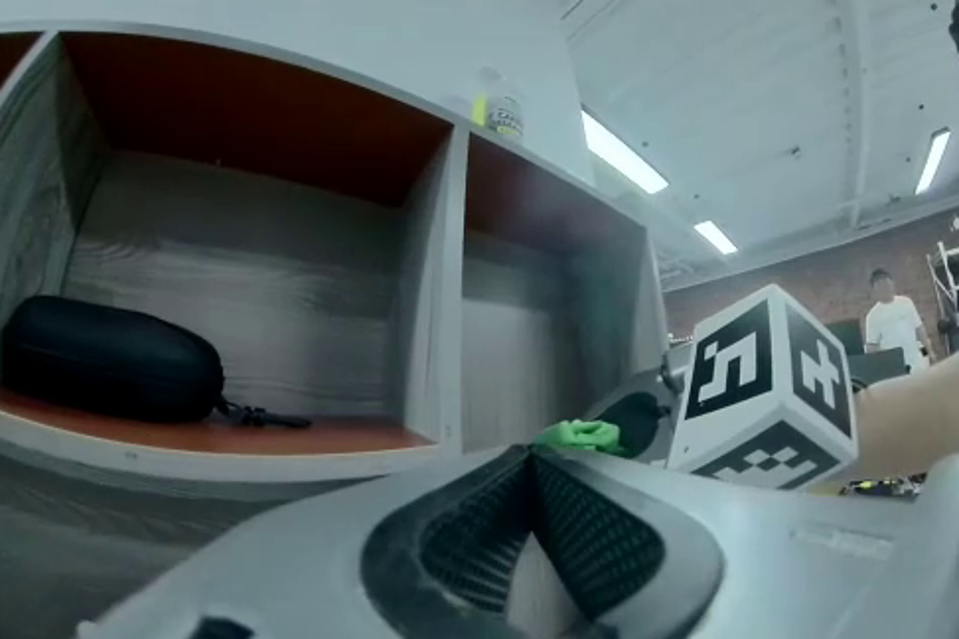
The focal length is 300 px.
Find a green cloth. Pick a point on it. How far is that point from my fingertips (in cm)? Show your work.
Where the fingertips would meet: pixel (537, 440), depth ≈ 11.0 cm
Green cloth: pixel (577, 436), depth ≈ 21.0 cm
Forward = object depth - fingertip depth = 21.0 - 11.0 = 10.0 cm
Right of the fingertips ≈ 3.7 cm
Down from the fingertips ≈ 4.7 cm
Straight-line distance = √(forward² + right² + down²) = √(10.0² + 3.7² + 4.7²) = 11.7 cm
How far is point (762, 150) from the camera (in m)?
2.11
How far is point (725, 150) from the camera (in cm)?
217.9
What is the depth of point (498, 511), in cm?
8.5
